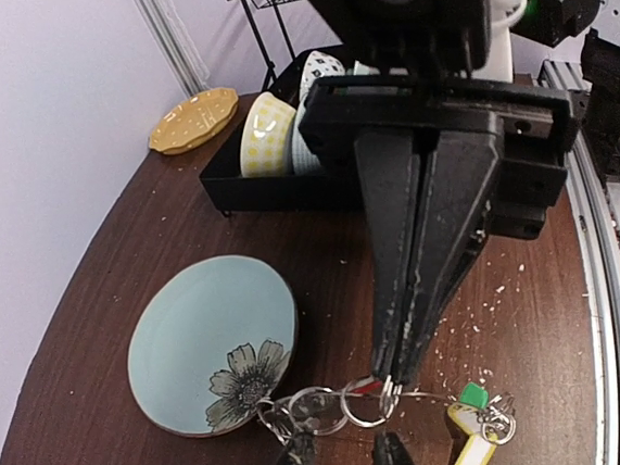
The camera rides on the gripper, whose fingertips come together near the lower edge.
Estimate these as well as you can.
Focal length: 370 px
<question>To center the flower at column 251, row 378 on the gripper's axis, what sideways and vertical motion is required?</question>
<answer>3.3 in to the left; 5.6 in down</answer>
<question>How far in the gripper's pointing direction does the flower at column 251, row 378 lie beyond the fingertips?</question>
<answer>6.9 in</answer>
